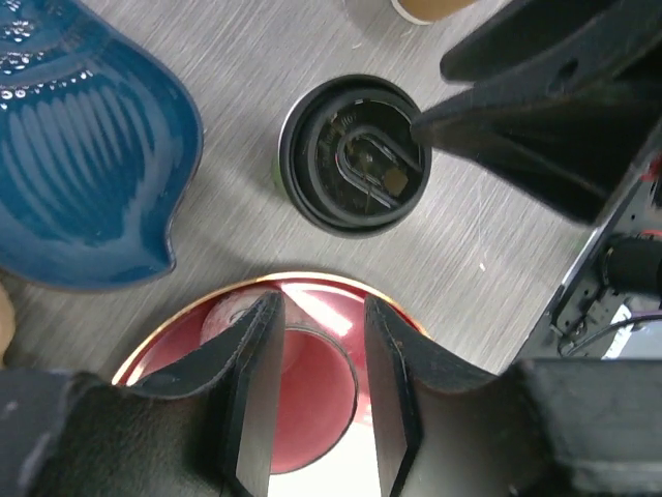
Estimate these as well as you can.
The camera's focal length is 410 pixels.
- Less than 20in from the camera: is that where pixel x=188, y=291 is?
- Yes
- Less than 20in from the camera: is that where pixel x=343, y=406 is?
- Yes
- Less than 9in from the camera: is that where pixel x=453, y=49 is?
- Yes
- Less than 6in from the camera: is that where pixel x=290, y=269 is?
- No
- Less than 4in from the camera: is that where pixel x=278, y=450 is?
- No
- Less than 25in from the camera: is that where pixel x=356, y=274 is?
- Yes
